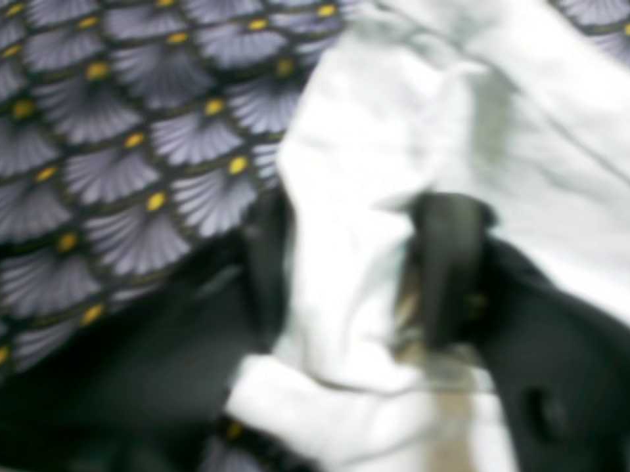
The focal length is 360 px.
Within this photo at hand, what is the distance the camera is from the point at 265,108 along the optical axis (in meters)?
0.114

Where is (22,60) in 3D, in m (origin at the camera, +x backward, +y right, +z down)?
(-0.124, -0.092, -0.056)

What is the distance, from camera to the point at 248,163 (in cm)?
11.0

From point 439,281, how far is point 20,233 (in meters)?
0.118

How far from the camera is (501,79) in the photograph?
0.108 meters

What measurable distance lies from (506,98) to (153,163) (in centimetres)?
11.1

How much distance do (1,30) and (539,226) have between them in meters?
0.184

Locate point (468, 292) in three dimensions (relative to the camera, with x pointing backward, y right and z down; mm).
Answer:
(-84, 38, 14)

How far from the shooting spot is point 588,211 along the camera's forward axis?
10.1cm

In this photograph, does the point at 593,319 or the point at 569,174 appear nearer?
the point at 593,319

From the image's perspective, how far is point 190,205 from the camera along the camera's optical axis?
109 millimetres

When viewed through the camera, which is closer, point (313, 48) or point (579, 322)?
point (579, 322)

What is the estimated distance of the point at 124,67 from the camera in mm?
119

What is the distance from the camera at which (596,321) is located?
5.7 centimetres

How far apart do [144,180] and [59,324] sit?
46 millimetres

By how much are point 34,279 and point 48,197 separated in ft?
0.079

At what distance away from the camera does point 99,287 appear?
0.107 metres

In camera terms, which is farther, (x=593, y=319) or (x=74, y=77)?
(x=74, y=77)

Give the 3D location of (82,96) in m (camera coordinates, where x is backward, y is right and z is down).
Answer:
(-0.119, -0.071, -0.043)

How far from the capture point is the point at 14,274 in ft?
0.364

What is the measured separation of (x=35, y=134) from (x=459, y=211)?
0.127 metres
